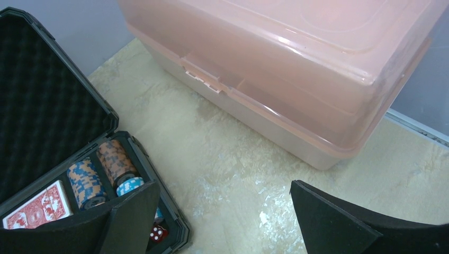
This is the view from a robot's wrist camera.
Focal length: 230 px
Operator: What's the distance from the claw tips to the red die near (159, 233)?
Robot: approximately 202 mm
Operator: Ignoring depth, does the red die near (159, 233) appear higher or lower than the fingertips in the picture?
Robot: lower
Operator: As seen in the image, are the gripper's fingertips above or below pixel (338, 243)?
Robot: above
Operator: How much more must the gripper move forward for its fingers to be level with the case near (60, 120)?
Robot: approximately 201 mm
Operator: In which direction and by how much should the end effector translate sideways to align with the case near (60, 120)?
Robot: left: 267 mm
